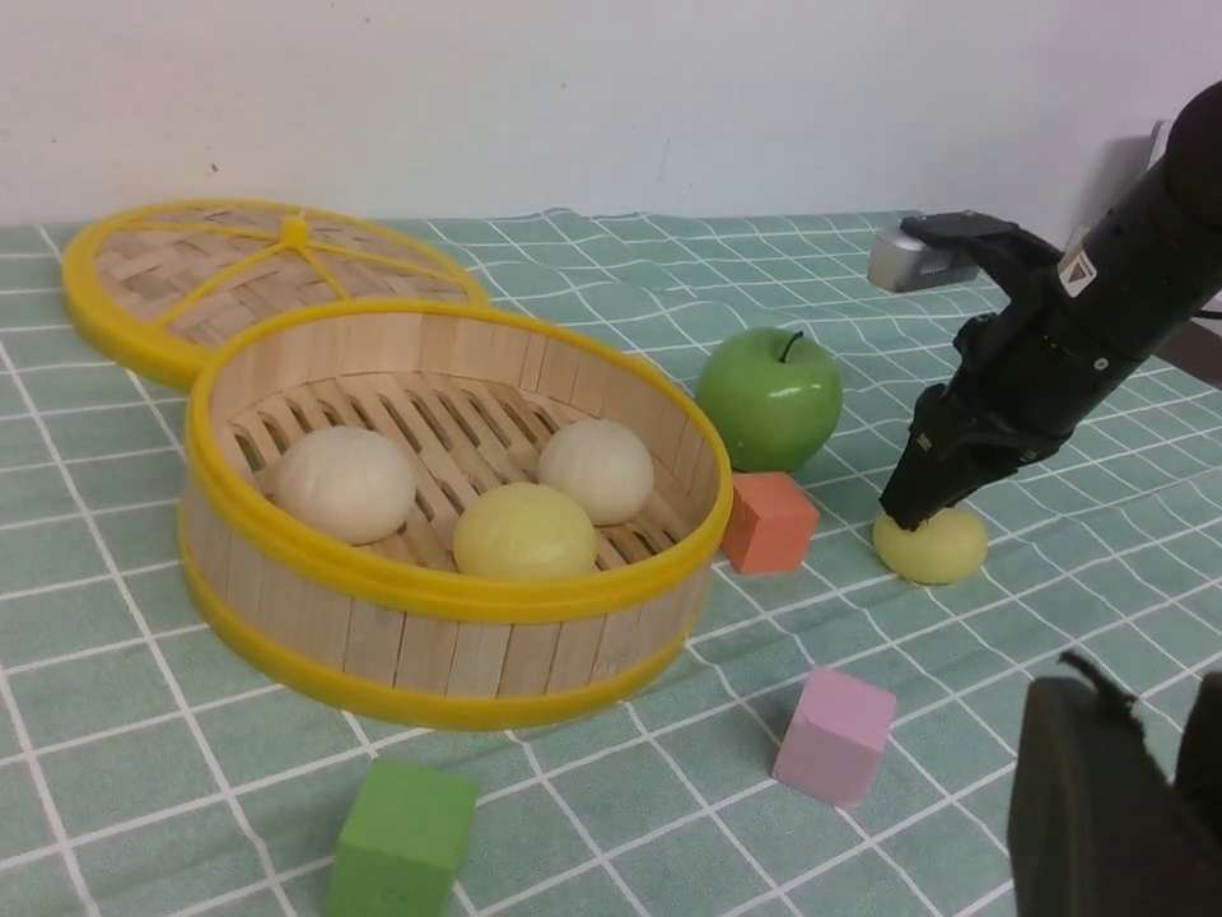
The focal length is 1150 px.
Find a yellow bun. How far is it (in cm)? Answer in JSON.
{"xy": [932, 555], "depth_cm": 55.2}
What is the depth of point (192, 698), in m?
0.40
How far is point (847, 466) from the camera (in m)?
0.66
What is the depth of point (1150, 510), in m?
0.72
